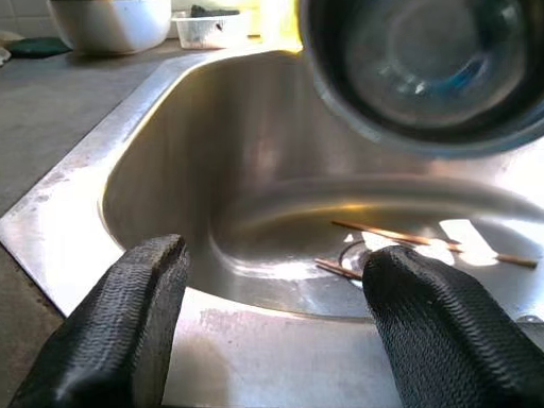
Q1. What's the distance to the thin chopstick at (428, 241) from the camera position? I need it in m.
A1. 0.499 metres

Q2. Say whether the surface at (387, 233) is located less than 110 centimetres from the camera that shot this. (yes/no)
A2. Yes

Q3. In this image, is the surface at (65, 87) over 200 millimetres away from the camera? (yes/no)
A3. Yes

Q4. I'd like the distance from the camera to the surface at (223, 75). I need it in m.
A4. 0.446 metres

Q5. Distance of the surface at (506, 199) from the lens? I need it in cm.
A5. 51.4 centimetres

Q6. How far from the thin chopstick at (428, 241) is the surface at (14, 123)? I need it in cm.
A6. 42.4 centimetres

